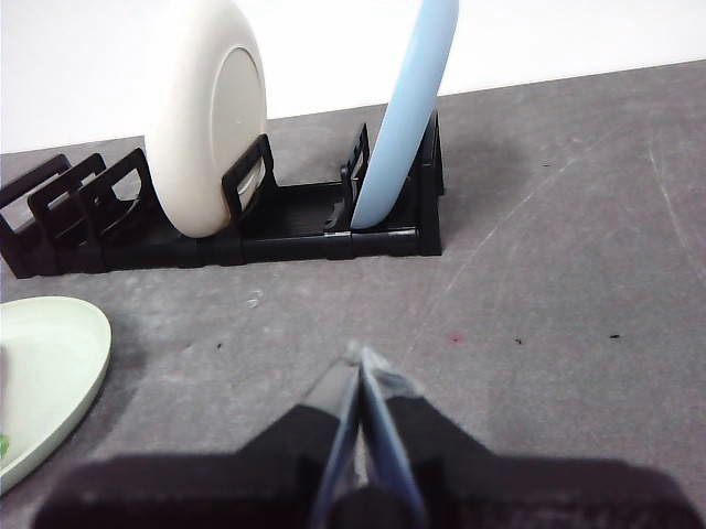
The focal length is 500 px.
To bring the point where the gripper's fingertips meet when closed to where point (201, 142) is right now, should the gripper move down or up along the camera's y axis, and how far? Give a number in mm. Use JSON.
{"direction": "up", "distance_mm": 114}

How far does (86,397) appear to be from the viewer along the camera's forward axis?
29.4 cm

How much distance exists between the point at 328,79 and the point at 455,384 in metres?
0.582

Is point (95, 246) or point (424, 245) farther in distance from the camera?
point (95, 246)

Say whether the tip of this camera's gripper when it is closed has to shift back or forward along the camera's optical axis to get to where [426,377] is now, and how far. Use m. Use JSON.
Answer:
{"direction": "forward", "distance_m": 0.154}

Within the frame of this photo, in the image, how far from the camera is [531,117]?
597mm

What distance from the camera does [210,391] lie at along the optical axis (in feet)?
1.015

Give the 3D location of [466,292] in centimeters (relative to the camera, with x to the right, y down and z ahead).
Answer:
(7.2, 2.1, 34.5)

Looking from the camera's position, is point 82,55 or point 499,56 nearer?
point 499,56

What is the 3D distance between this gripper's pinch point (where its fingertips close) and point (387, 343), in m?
0.187

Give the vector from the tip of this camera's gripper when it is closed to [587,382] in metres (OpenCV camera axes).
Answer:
(0.120, 0.038, 0.132)

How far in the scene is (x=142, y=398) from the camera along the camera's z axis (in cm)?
31.6

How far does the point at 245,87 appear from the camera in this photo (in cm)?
41.4

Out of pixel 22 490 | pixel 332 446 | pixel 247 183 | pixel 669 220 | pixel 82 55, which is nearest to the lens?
pixel 332 446

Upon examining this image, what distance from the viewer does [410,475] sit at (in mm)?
74

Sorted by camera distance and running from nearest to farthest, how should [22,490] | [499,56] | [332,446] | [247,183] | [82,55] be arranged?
1. [332,446]
2. [22,490]
3. [247,183]
4. [499,56]
5. [82,55]

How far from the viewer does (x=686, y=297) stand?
304mm

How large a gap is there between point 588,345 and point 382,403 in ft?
0.749

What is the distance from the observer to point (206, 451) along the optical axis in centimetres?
27.3

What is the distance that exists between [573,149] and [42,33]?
0.762m

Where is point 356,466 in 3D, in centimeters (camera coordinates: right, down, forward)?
(-0.2, 10.0, 24.4)

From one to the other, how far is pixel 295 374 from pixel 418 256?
0.142 meters

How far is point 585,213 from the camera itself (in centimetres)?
40.2

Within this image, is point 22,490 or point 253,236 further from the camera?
point 253,236

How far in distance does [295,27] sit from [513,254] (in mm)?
509

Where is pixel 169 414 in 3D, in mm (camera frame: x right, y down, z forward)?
(-115, 91, 300)

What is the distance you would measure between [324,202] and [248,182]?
8.3 centimetres
